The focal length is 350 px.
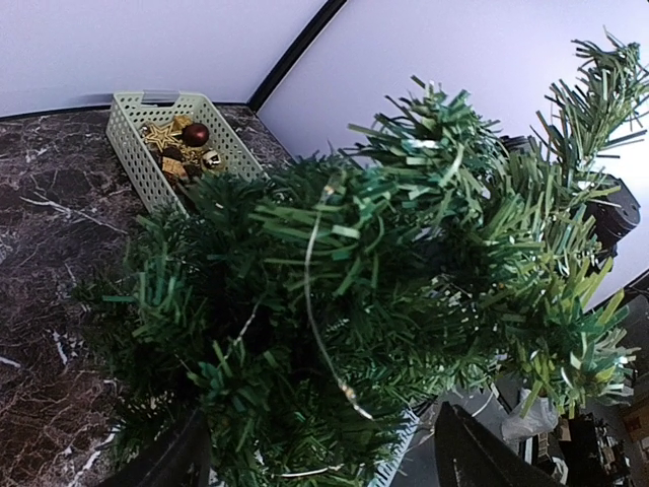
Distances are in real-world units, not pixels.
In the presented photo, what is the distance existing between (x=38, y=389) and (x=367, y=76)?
2.896ft

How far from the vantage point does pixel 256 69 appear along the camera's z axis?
0.839 meters

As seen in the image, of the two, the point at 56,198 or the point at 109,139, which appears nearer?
the point at 56,198

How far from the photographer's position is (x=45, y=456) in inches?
8.83

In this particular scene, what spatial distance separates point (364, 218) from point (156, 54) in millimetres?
683

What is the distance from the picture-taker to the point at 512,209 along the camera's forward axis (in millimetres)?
97

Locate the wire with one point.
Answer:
[307,274]

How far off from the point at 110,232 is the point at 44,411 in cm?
25.7

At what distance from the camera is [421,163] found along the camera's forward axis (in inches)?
3.46

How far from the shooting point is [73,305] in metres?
0.338

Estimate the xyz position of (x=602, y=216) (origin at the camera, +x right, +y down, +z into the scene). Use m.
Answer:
(0.229, -0.022, 0.211)

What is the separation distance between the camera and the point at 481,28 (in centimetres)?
61.9

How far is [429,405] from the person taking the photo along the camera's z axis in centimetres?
63.8

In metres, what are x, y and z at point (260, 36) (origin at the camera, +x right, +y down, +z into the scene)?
(-0.134, -0.500, 0.726)

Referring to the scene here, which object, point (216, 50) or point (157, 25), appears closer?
point (157, 25)

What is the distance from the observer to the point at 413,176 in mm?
89

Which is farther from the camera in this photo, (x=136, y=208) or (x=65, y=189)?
(x=136, y=208)

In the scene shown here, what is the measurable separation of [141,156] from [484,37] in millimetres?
739
